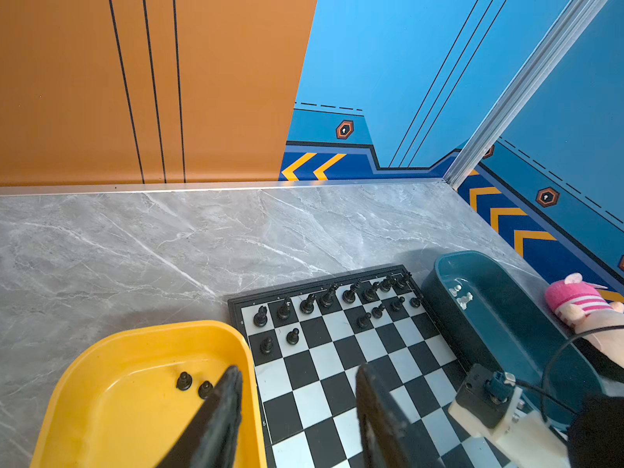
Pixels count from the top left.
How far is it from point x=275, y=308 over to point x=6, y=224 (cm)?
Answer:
Around 39.0 cm.
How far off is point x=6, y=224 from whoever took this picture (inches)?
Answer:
Close to 13.5 in.
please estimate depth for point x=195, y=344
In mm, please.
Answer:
It's about 290 mm away.
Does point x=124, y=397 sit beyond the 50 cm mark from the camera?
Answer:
nope
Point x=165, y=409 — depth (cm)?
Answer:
Somewhere near 26.8 cm.
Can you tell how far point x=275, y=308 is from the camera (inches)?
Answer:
Looks like 14.2 in.
